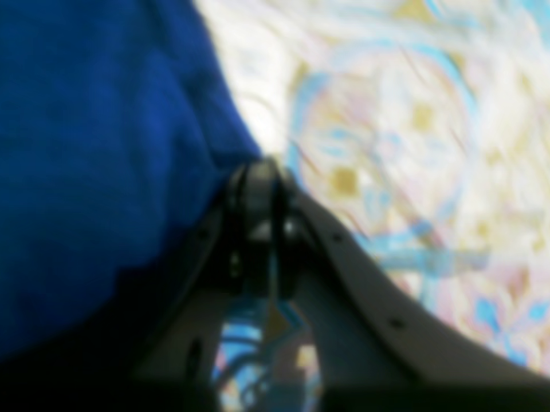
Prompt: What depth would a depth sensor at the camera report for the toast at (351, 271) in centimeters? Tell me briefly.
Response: The camera can't see the toast from here.

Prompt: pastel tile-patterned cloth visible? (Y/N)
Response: Y.

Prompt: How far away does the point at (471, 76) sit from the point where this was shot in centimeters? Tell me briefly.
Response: I'd say 13.9 cm.

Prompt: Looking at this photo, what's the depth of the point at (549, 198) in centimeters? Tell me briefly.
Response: Its depth is about 15.8 cm.

